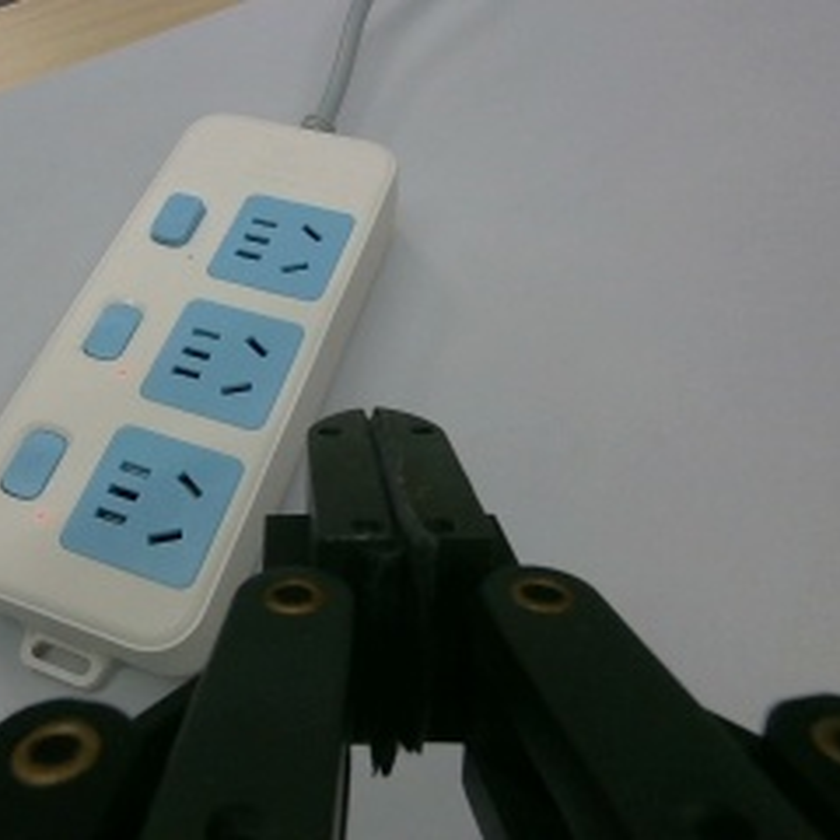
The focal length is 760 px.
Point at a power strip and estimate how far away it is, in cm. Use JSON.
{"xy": [120, 488], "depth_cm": 18.1}
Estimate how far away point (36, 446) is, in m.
0.19
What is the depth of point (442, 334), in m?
0.24
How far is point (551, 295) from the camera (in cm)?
24.2
